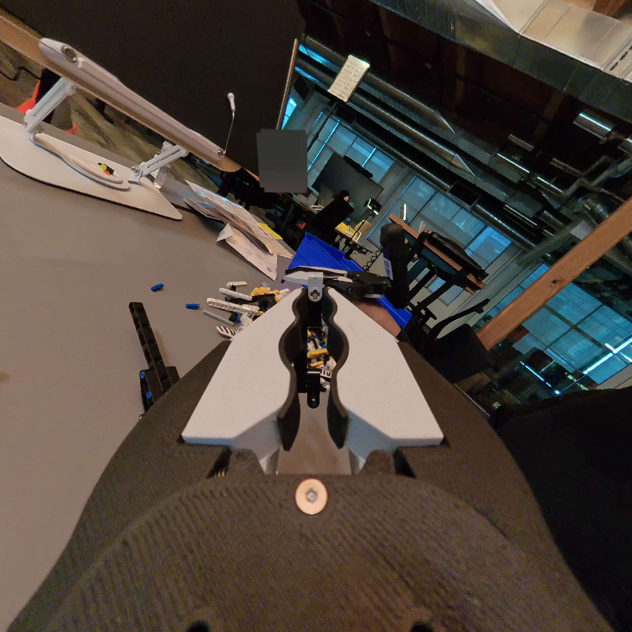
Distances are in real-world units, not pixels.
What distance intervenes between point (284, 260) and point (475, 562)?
0.727m

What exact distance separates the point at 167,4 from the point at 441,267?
5.696 feet

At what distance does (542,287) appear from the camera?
7.954 ft

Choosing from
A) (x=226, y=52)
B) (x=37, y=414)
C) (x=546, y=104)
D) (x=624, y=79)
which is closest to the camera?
(x=37, y=414)

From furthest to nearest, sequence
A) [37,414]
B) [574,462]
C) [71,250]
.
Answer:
1. [71,250]
2. [574,462]
3. [37,414]

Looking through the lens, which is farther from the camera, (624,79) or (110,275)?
(624,79)

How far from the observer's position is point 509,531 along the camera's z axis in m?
0.049

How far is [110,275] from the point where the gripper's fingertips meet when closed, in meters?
0.244

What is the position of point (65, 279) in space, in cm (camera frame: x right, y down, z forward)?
(-21.9, -3.2, 23.2)

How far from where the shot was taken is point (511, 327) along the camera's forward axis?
2552 mm

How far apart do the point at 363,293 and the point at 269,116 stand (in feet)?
1.291

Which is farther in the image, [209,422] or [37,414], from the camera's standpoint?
[37,414]

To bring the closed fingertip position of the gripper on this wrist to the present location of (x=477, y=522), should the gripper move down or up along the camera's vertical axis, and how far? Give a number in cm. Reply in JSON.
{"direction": "down", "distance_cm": 5.1}

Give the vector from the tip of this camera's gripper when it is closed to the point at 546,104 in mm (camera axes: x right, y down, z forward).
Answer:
(2591, -2355, 2823)

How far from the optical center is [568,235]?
3.466 meters

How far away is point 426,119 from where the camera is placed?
4.316 metres

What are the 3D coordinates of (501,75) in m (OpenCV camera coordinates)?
(2.139, -2.768, 3.053)

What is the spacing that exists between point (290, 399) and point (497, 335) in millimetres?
3114

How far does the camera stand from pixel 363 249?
4.787 meters

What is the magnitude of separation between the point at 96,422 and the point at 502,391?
5.565 metres

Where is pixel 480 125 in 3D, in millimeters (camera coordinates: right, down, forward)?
(2473, -2854, 3980)

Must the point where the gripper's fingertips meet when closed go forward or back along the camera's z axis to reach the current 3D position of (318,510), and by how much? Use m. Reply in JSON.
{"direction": "back", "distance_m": 0.102}

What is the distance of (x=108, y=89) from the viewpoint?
0.289 m

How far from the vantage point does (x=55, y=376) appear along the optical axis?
0.171 metres

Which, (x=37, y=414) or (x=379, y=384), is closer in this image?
(x=379, y=384)

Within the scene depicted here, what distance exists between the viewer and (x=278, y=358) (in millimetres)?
87

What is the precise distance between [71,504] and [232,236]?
0.471 m
